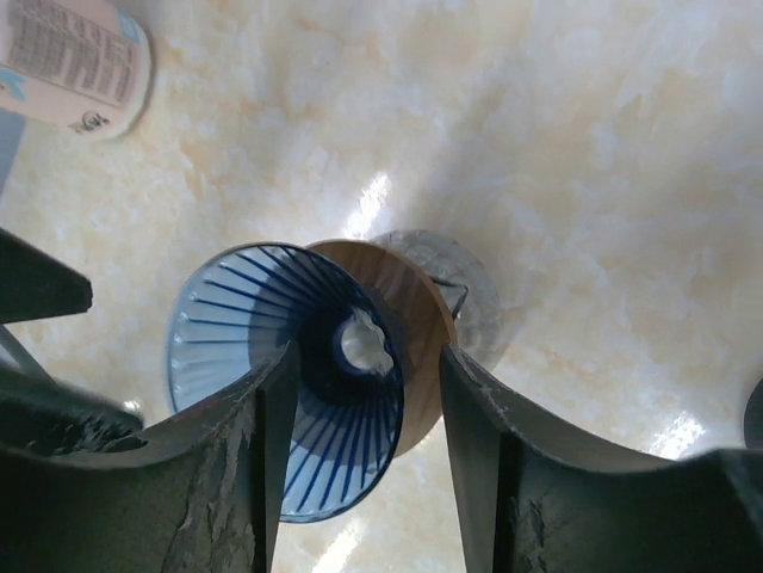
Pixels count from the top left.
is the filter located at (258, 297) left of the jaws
Yep
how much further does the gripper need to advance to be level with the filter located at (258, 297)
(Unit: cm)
3.8
